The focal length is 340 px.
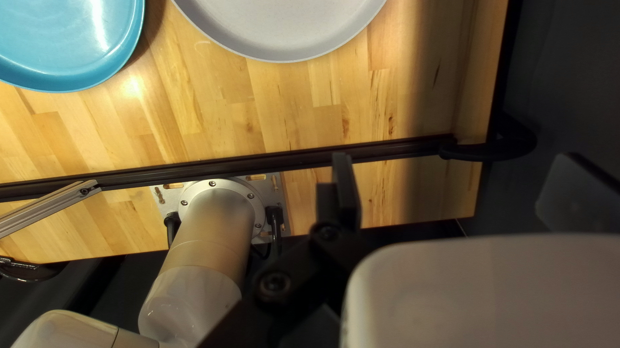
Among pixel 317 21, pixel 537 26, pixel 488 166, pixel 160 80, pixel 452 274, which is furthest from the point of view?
pixel 488 166

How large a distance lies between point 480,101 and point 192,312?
1.346 ft

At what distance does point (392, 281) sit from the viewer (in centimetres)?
7.0

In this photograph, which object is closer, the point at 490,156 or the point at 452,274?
the point at 452,274

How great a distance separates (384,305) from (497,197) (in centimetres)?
62.4

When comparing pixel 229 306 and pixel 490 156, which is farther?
pixel 490 156

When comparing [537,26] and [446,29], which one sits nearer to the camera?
[446,29]

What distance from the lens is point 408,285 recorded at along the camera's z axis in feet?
0.226

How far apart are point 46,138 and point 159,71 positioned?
18.9 centimetres

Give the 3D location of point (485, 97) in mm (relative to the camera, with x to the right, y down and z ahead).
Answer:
(225, -94, 431)

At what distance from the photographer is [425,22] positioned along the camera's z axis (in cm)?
38.2

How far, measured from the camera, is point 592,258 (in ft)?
0.237

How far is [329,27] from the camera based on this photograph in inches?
14.99

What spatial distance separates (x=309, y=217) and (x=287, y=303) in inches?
17.22

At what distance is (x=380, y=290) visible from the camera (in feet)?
0.225

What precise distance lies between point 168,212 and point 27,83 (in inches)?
9.09

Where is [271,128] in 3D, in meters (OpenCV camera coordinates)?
(-0.046, -0.057, 0.449)

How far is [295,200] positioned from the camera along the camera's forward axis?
50.9 cm

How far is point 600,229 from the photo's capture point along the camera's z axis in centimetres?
11.6

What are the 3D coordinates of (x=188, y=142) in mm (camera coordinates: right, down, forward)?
(-157, -39, 457)

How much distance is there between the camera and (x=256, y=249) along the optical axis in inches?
21.59

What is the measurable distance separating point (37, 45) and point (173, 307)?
32.9 centimetres

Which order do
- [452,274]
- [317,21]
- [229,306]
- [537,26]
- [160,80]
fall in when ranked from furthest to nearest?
[537,26], [160,80], [317,21], [229,306], [452,274]
